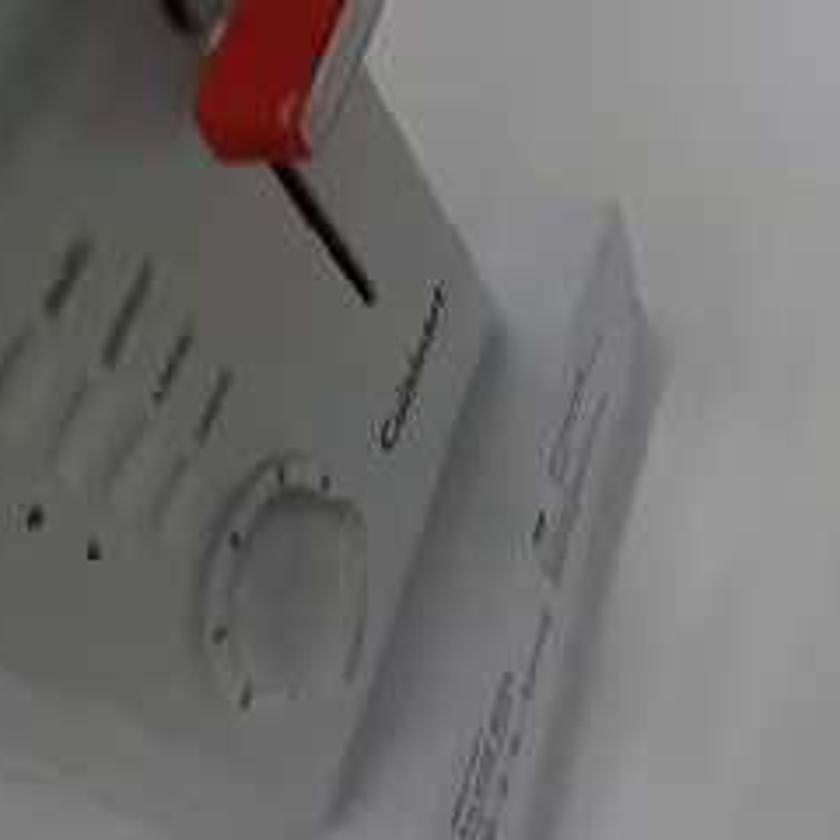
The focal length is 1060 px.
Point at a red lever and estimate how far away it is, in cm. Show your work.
Pixel: (271, 71)
Endpoints: (222, 43), (342, 100)
Size in pixels = sqrt((342 - 222)^2 + (100 - 43)^2) = 133 px
Physical size: about 2.2 cm
Distance = focal length * physical size / size in pixels = 1060 * 2.2 / 133 = 17.5 cm
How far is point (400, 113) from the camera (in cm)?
43.5
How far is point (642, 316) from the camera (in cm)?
35.0
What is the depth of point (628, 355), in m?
0.334
